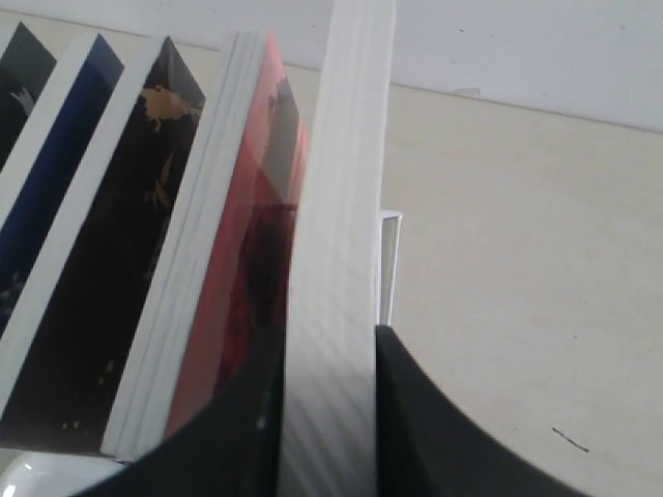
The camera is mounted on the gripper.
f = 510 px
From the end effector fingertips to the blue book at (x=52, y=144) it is 12.9 cm.
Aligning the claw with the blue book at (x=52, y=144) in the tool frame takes 9.6 cm to the left and 3.6 cm up.
